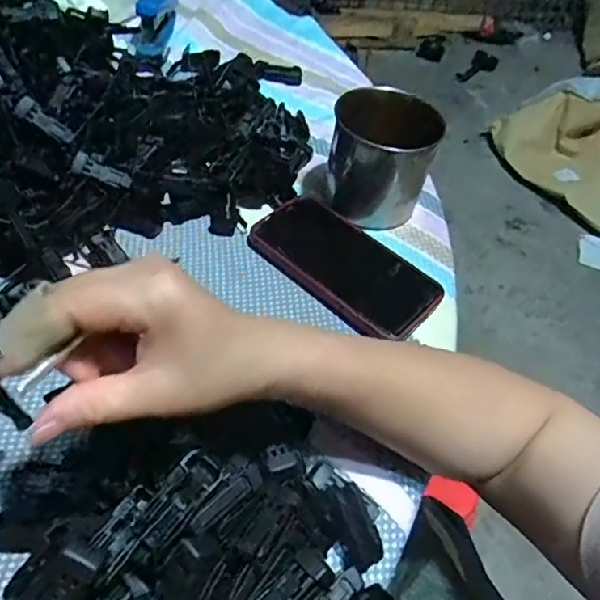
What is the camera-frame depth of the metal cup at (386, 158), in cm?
47.8
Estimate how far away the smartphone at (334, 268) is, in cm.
45.0
